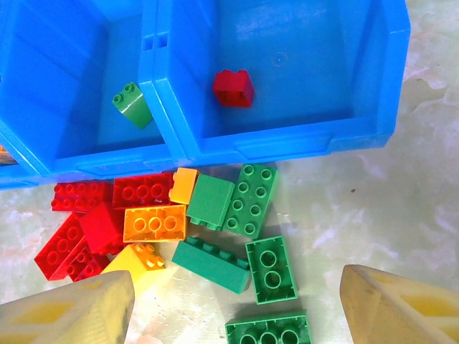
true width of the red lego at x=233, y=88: 0.04 meters.
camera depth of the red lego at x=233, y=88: 0.26 meters.
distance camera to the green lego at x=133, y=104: 0.29 meters.
